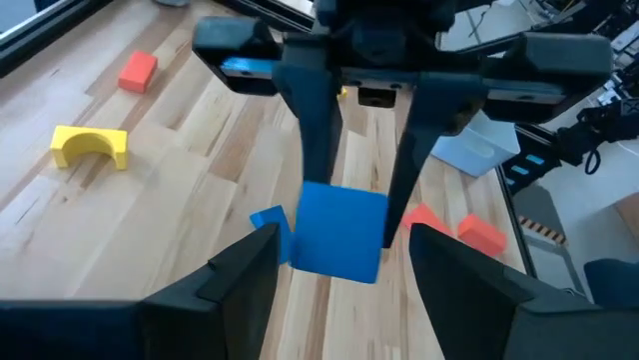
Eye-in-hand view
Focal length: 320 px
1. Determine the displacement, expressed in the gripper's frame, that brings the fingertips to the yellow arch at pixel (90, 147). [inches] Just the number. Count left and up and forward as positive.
10.0, -1.0, 9.1
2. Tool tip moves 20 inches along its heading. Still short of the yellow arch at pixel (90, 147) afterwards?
nope
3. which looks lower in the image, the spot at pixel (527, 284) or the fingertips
the spot at pixel (527, 284)
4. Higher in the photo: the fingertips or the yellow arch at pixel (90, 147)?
the yellow arch at pixel (90, 147)
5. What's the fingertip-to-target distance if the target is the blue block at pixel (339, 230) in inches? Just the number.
0.2
